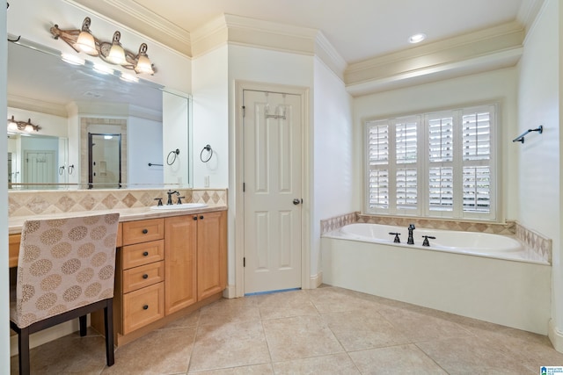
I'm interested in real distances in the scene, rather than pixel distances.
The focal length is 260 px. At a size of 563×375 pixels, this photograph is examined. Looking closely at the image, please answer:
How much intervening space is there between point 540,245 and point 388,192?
167 centimetres

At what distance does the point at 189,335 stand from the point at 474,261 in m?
2.33

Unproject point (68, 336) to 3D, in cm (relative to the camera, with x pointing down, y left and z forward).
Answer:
(109, 155, 188)

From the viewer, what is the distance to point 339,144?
3314mm

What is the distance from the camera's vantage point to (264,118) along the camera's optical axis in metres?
2.62

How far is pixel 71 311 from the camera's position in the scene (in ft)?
4.68

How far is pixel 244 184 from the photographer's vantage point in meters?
2.55

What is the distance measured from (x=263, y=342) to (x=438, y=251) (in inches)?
65.8

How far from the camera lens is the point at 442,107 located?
3.19 m

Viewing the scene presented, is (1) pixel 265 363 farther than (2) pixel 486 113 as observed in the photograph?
No

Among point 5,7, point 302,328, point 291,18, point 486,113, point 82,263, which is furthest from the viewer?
point 486,113

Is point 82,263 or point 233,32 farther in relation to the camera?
point 233,32

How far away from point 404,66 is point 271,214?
238cm

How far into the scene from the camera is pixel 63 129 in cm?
194

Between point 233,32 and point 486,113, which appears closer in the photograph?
point 233,32

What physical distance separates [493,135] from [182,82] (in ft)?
11.4

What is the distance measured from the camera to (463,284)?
2176 mm

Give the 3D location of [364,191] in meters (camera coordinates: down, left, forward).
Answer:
(0.06, -1.20, 3.73)

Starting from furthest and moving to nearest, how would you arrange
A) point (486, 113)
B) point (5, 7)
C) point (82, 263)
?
point (486, 113), point (82, 263), point (5, 7)

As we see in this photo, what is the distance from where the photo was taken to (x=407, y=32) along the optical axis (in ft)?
8.77

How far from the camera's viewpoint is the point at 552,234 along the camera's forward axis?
183 centimetres

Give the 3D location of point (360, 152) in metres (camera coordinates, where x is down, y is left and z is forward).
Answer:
(-0.51, -1.14, 3.74)

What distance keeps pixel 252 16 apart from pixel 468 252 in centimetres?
285
